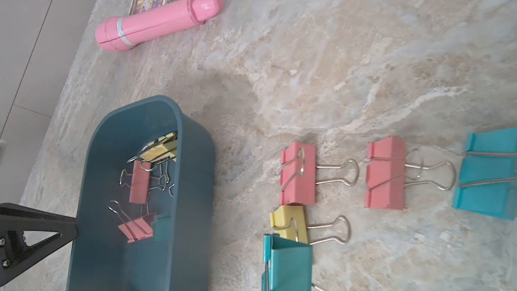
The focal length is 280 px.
1. So in this shot, is the teal binder clip at (494, 172) right or left of the long pink tube?
right
2. State whether the pink clip at (386, 151) lies to the right or left of the long pink tube as seen in the image.
right
3. To reach the teal binder clip at (494, 172), which is stationary, would the long pink tube move closer to the camera or farther from the camera?
closer
